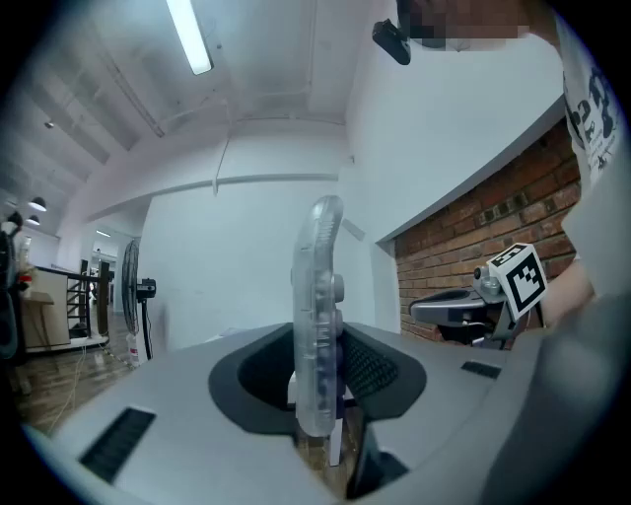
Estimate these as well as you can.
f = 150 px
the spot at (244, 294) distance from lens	1.186 m
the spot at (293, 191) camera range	1.424 m
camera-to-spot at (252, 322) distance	1.142 m
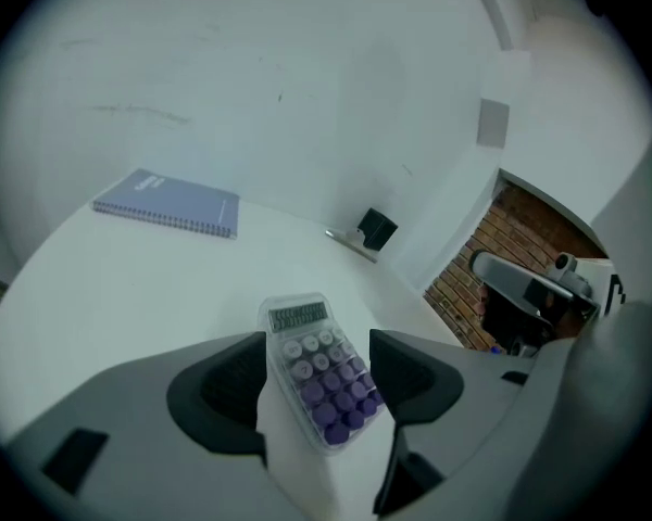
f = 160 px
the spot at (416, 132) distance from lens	0.446 m
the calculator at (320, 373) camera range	0.132 m
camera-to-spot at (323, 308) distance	0.199 m
